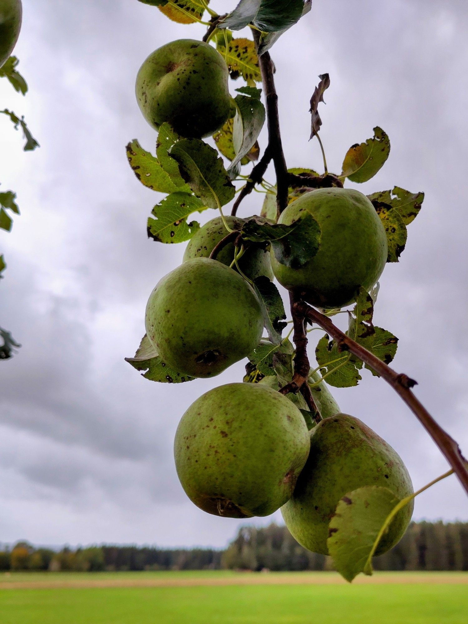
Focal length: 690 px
teleop here, will the cluster of pears at (230, 324) fit between the pads at 23 cm open? Answer yes or no.
=> yes
teleop here, will the green pear at (341, 476) fit between the pads at 4 cm open? Answer yes or no.
=> no
What length does the cluster of pears at (230, 324) have? In centimeters, please. Round it.
=> ~29 cm
Does the thin twig at (273, 126) measure less than 2 cm from side to side? Answer yes or no.
=> yes
